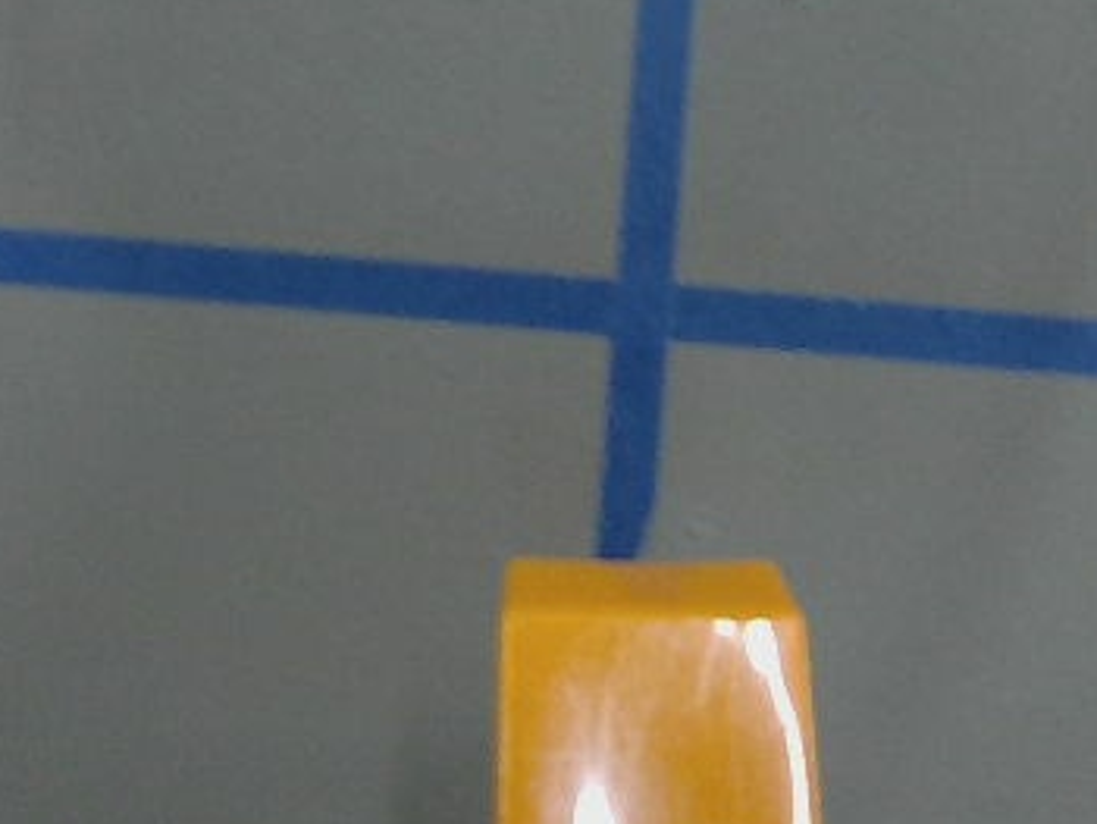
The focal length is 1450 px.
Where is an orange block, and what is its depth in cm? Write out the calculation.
Position in the image: (659, 803)
Edges: (499, 761), (816, 761)
Apparent size = 816 - 499 = 317 px
Actual size: about 3.1 cm
Depth = focal length * actual size / apparent size = 1450 * 3.1 / 317 = 14.2 cm
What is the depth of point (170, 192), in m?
0.26
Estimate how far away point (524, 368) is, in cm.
25.5
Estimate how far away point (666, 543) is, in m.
0.26
